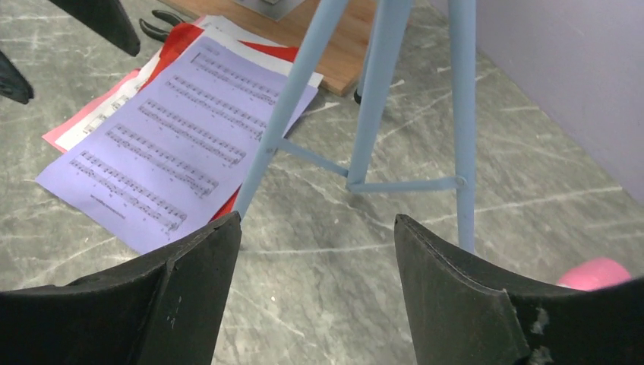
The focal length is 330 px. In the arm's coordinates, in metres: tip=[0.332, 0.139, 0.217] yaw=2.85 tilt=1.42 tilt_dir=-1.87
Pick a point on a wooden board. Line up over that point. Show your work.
Wooden board: at (341, 62)
Spot straight below the gripper: (310, 310)
Error right in the image ≈ 0.035 m
Error up in the image ≈ 0.353 m
Image right, in the arm's axes = (cos(yaw), sin(yaw)) = (cos(2.85), sin(2.85)) = (-0.958, 0.287)
Image up, in the arm's axes = (-sin(yaw), cos(yaw)) = (-0.287, -0.958)
Move = error right × image right + error up × image up = 0.035 × (-0.958, 0.287) + 0.353 × (-0.287, -0.958) = (-0.135, -0.328) m
Goal = tip + move = (0.332, 0.139) + (-0.135, -0.328) = (0.197, -0.189) m
Length of the move = √((-0.135)² + (-0.328)²) = 0.355 m
Lined up to begin with (within 0.02 m)? 0.355 ≥ 0.02, so no
